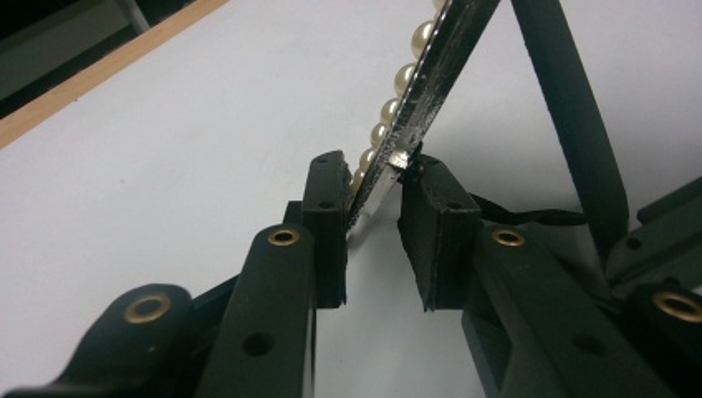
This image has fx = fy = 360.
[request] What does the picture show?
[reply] A black two-fingered gripper reaches around a dark, shiny strip edged with pearl-like beads, above a white surface.
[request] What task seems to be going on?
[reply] Grasping a beaded accessory
[request] how much deeper in the frame is pixel [101, 160] than the pearl-edged headband at [431, 63]
I need it in centimetres. Digits only.
[reply] 16.4
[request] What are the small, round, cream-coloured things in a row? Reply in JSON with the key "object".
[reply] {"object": "pearl-like beads"}
[request] Which one is less deep in the scene, pixel [419, 101] or pixel [676, 43]?
[reply] pixel [419, 101]
